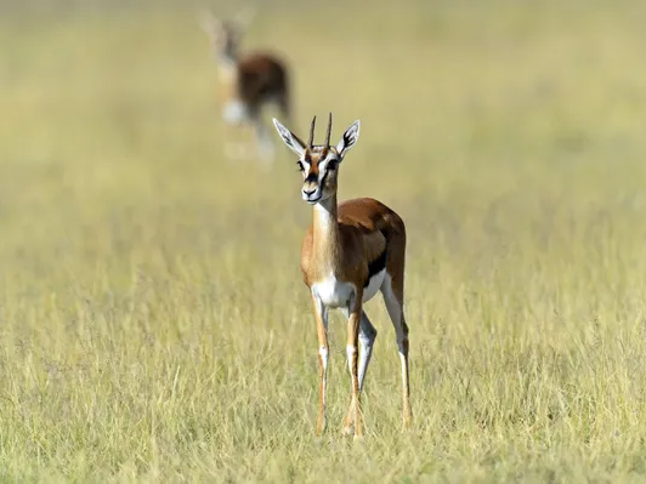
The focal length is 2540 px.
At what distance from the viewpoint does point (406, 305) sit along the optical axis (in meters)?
17.1

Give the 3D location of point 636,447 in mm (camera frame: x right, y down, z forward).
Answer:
(1409, 921, 11421)

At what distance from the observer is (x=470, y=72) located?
5272cm

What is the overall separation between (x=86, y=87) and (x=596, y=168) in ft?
79.7

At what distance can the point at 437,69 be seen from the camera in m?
54.4

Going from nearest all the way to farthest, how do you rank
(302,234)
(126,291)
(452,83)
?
(126,291)
(302,234)
(452,83)

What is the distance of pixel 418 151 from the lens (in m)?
37.7

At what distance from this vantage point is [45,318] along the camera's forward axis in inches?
676

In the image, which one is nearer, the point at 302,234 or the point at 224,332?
the point at 224,332

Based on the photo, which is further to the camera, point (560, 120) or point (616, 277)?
point (560, 120)

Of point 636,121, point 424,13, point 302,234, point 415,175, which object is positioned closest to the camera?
point 302,234

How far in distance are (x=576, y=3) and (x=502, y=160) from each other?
32.6m

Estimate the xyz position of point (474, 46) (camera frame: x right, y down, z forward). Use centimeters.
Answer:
(350, -452, 5884)

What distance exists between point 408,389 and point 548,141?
2544 cm

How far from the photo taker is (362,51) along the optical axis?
194ft

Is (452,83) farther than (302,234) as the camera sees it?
Yes

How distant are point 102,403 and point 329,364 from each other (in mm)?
1780

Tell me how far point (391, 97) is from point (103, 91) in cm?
812

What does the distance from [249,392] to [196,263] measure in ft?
24.7

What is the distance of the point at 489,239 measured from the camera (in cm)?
2228

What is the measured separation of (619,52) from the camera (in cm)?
5168

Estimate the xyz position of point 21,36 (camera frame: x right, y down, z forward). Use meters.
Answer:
(-8.40, -5.71, 70.82)

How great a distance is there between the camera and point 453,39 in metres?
60.8
